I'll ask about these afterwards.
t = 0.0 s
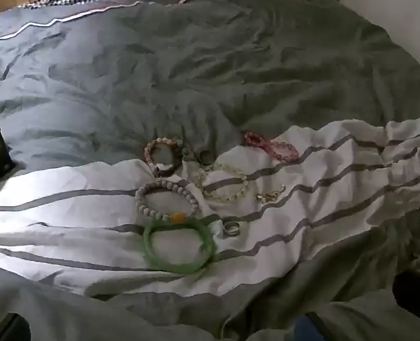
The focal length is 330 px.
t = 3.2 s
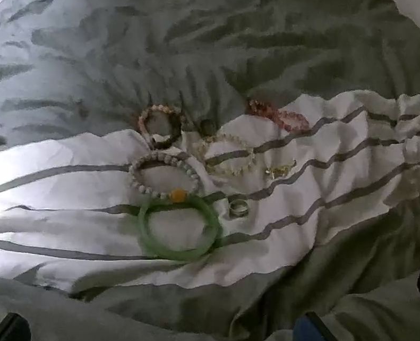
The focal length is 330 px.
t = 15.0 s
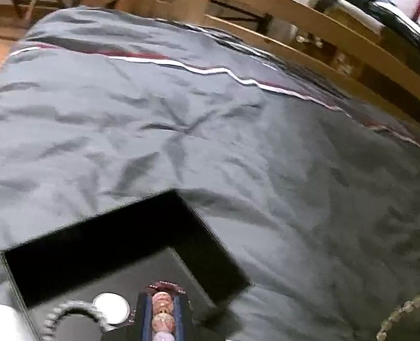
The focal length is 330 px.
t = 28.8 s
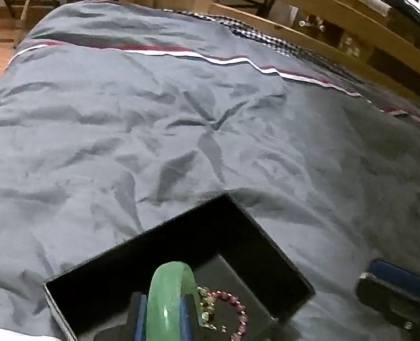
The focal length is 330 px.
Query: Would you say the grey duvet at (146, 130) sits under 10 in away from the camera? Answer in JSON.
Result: {"estimate": false}
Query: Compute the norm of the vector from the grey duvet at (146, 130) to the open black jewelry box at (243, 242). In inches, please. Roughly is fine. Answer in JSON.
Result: {"estimate_in": 7}
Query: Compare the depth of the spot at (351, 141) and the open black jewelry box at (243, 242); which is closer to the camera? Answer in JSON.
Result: {"estimate": "open black jewelry box at (243, 242)"}
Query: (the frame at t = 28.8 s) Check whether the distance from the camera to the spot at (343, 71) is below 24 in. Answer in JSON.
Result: {"estimate": false}
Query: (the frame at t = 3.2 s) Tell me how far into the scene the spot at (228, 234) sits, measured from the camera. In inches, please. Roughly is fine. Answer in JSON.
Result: {"estimate_in": 12}
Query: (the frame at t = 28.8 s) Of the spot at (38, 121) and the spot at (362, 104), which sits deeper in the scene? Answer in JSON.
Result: {"estimate": "spot at (362, 104)"}
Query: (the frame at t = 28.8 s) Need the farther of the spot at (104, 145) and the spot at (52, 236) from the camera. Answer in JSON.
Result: {"estimate": "spot at (104, 145)"}
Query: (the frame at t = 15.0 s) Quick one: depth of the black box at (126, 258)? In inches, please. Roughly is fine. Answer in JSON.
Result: {"estimate_in": 12}
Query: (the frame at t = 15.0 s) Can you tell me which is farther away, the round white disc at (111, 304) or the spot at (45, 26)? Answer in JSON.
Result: {"estimate": "spot at (45, 26)"}
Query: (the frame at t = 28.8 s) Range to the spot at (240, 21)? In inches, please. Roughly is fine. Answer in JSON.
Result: {"estimate_in": 35}
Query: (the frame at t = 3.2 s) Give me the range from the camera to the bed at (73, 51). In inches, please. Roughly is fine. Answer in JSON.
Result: {"estimate_in": 17}
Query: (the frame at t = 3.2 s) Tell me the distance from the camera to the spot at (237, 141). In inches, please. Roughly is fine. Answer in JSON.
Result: {"estimate_in": 15}
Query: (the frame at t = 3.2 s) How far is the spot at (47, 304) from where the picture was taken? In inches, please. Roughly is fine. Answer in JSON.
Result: {"estimate_in": 6}
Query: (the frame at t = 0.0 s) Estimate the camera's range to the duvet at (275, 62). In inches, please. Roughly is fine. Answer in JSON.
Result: {"estimate_in": 24}
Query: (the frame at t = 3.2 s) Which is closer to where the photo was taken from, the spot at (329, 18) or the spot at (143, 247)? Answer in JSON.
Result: {"estimate": "spot at (143, 247)"}
